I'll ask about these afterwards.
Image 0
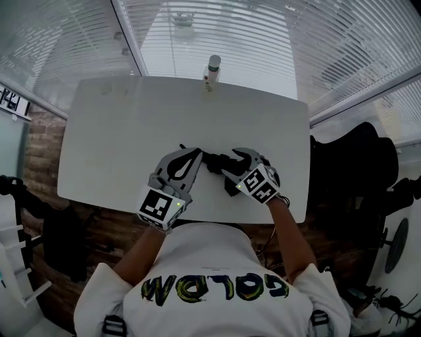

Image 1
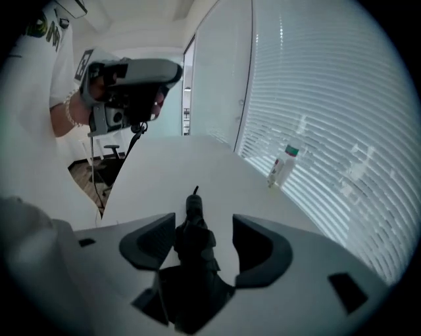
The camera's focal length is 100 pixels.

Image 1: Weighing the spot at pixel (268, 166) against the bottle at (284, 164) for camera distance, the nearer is the bottle at (284, 164).
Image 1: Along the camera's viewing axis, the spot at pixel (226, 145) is 63.5cm out.
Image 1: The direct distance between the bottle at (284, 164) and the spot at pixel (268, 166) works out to 17.4cm.
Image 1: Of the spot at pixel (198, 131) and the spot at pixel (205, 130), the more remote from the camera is the spot at pixel (198, 131).
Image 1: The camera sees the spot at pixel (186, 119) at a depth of 220.3cm.
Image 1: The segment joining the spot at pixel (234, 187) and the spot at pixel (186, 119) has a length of 231.4cm.
